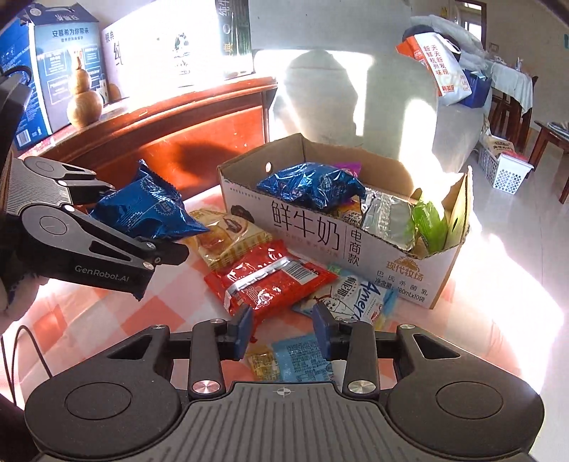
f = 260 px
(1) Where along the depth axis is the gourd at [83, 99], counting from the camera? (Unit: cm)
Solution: 23.7 cm.
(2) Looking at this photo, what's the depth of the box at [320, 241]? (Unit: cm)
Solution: 27.3 cm.
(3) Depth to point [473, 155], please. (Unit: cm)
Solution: 136.2 cm.
